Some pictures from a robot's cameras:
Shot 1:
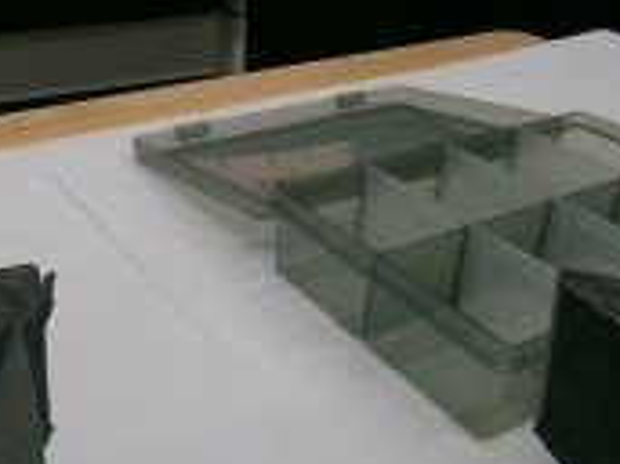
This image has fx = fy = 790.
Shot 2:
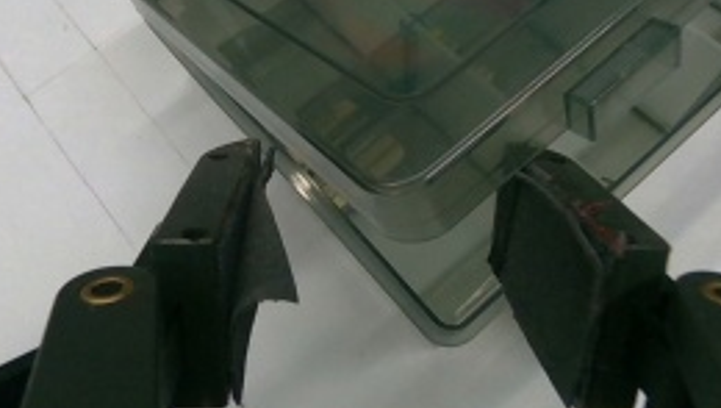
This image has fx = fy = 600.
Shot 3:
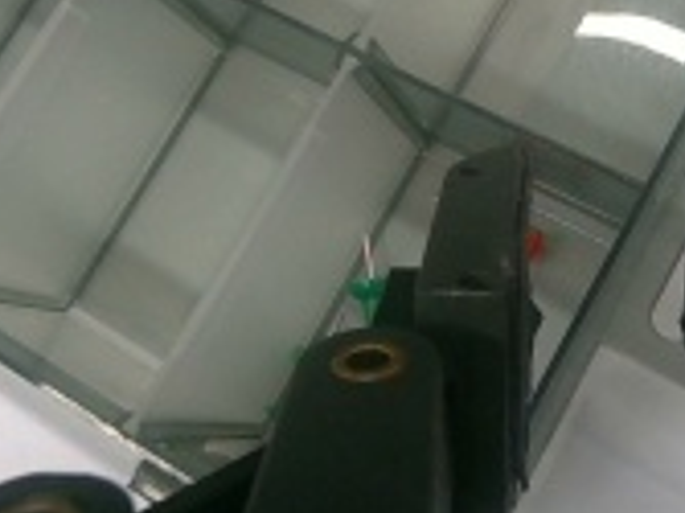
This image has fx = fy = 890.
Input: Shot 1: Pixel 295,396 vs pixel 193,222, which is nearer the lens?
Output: pixel 295,396
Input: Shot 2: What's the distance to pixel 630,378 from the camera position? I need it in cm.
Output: around 8.4 centimetres
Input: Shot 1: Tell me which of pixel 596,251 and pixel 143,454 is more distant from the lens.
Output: pixel 596,251
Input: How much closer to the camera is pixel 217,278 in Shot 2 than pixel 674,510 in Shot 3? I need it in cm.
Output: 6.7 centimetres
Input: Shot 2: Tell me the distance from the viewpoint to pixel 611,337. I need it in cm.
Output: around 8.2 centimetres
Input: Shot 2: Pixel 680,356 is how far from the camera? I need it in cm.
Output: around 7.2 centimetres
